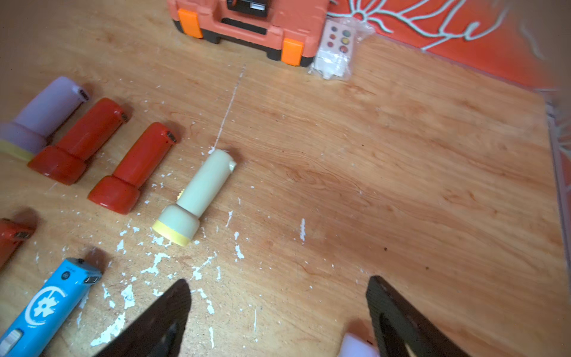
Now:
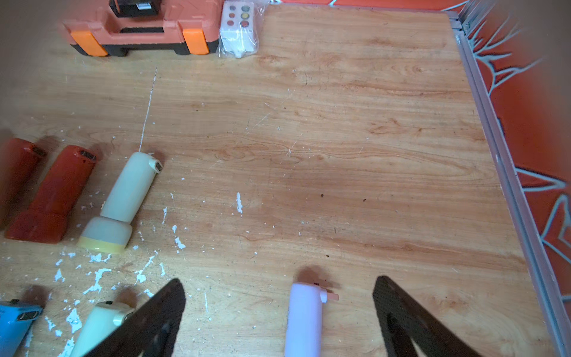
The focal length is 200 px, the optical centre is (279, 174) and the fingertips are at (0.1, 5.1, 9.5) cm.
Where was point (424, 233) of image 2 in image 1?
[483, 324]
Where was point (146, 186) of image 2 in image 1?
[220, 185]
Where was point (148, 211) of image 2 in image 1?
[214, 209]
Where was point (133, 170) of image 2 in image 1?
[213, 166]
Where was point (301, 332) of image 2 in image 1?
out of view
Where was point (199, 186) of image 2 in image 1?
[267, 199]
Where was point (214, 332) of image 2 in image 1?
[258, 354]
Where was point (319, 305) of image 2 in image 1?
out of view
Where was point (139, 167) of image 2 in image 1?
[219, 165]
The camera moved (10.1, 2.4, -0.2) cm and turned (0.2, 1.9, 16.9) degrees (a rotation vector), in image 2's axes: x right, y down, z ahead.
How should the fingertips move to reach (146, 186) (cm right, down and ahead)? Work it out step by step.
Same point in image 1: (220, 185)
Lens distortion: small
Corrected for the turn = (220, 185) rotated by (-0.2, -1.9, -16.9) degrees = (219, 204)
Shift in x = 219 - 146 = 73 px
Pixels from centre = 219 - 279 = -60 px
Depth = (focal length * move right - pixels from centre * move ahead) / shift = (200 * 10.1 - (-60) * (-0.2)) / 73 = (2020 - 12) / 73 = 2008 / 73 = 27.5 cm
Right of the camera: about -18.3 cm
Down from the camera: about 1.5 cm
Offset = (right, down, depth) - fingertips = (-18.3, 1.5, 27.5) - (0.1, 5.1, 9.5) = (-18.4, -3.6, 18.0) cm
If I closed now, would that point be between the fingertips? no
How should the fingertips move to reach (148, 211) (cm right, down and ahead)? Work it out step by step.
Same point in image 1: (214, 209)
Lens distortion: small
Corrected for the turn = (214, 209) rotated by (-0.2, -1.9, -16.9) degrees = (220, 229)
Shift in x = 220 - 148 = 72 px
Pixels from centre = 220 - 279 = -59 px
Depth = (focal length * move right - pixels from centre * move ahead) / shift = (200 * 10.1 - (-59) * (-0.2)) / 72 = (2020 - 11.8) / 72 = 2008.2 / 72 = 27.9 cm
Right of the camera: about -18.3 cm
Down from the camera: about 4.9 cm
Offset = (right, down, depth) - fingertips = (-18.3, 4.9, 27.9) - (0.1, 5.1, 9.5) = (-18.4, -0.2, 18.4) cm
If I closed now, would that point be between the fingertips? no
